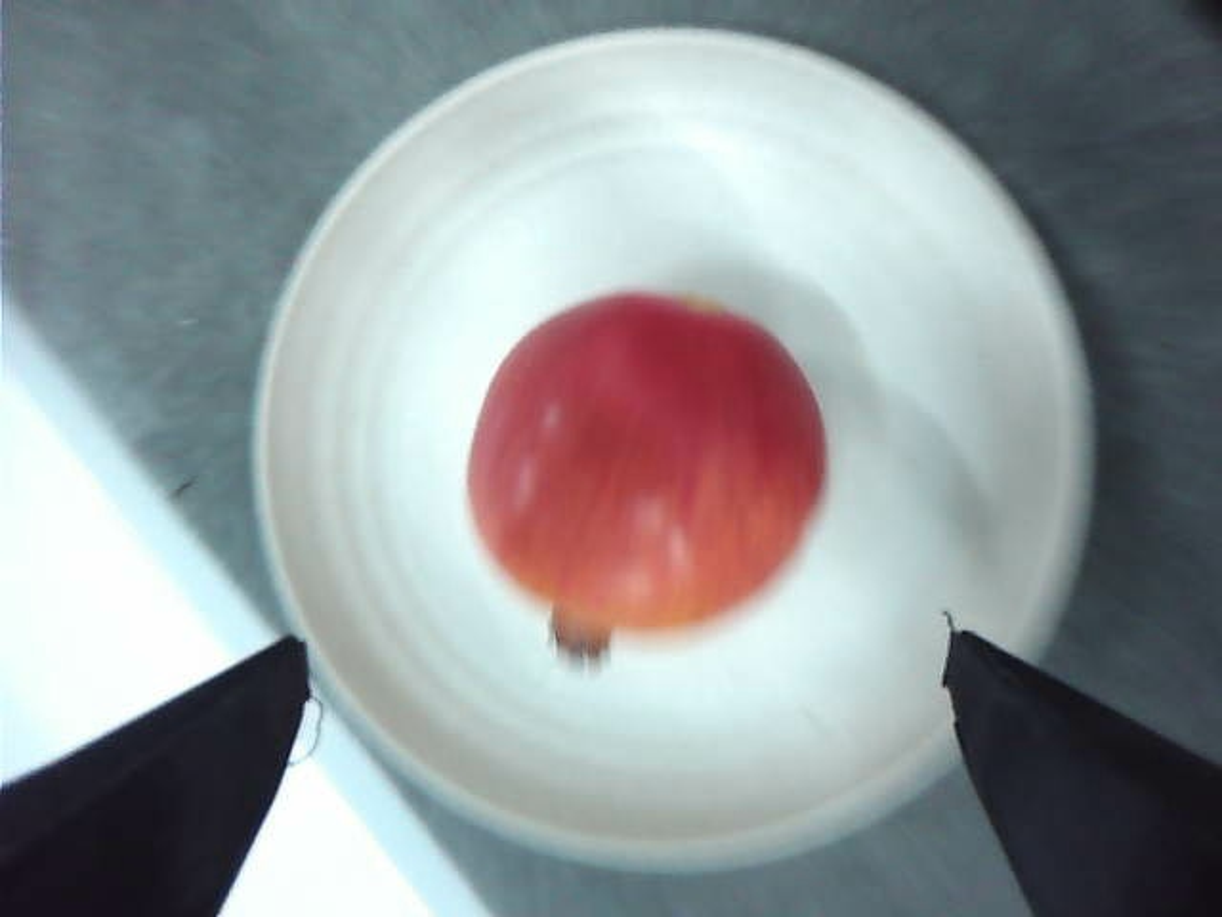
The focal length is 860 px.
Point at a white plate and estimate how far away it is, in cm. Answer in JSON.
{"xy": [736, 170], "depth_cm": 21.7}
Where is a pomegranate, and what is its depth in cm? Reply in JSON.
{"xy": [646, 467], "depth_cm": 16.3}
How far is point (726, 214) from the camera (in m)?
0.224
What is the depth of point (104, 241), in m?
0.264
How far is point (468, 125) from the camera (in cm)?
21.7
